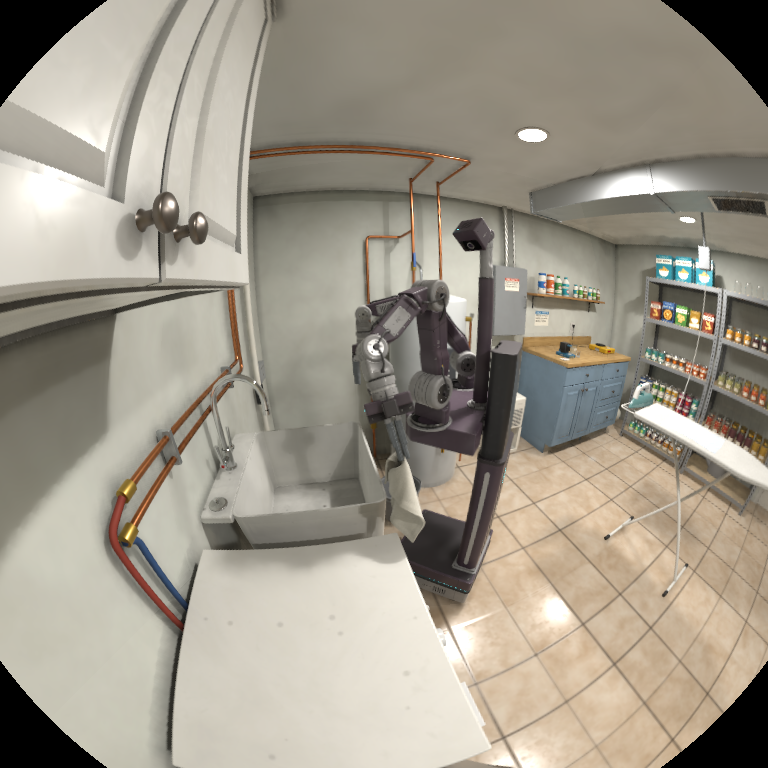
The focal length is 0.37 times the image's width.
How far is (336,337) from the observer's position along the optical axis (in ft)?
6.999

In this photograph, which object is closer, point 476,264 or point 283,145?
point 283,145

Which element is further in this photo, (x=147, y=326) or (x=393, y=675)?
(x=147, y=326)

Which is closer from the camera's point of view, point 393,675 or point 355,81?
point 393,675

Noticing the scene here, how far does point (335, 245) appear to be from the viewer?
6.253 feet

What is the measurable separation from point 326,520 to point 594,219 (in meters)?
3.058

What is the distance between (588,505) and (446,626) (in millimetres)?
1425

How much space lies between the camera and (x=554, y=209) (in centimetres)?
144.8

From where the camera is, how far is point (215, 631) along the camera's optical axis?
365 millimetres

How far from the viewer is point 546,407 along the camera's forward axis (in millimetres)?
2309

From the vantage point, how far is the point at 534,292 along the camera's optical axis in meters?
2.414

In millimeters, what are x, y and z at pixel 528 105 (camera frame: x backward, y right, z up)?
(-607, 549, 1059)

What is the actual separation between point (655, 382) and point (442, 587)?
2834 mm

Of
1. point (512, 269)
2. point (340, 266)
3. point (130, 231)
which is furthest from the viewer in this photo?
point (512, 269)

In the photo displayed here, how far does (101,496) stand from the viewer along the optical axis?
0.989ft

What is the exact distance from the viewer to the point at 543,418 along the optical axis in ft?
7.735

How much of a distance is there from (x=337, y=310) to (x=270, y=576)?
6.026ft

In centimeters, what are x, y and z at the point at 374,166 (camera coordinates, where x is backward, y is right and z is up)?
(-137.3, -5.7, 131.2)

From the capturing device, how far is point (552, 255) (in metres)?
2.334

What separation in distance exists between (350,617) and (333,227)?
2177mm

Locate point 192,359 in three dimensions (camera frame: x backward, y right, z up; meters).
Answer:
(-0.814, -0.649, 0.083)

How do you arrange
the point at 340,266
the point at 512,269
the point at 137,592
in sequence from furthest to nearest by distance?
the point at 512,269 > the point at 340,266 > the point at 137,592

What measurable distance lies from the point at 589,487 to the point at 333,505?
2.052m
